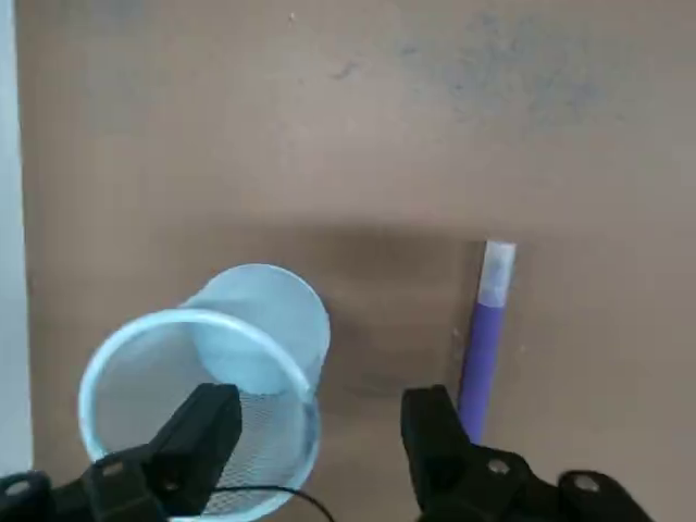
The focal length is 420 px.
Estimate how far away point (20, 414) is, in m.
0.26
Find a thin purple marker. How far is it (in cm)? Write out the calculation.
Pixel: (498, 258)
Edges: (470, 339), (497, 344)
Size in the image = √((497 − 470)² + (344 − 339)²) = 27 px
True size ≈ 1.5 cm
Depth = focal length × true size ÷ size in the image = 420 × 1.5 ÷ 27 = 23.3 cm
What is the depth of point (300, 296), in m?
0.22
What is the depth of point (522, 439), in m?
0.26
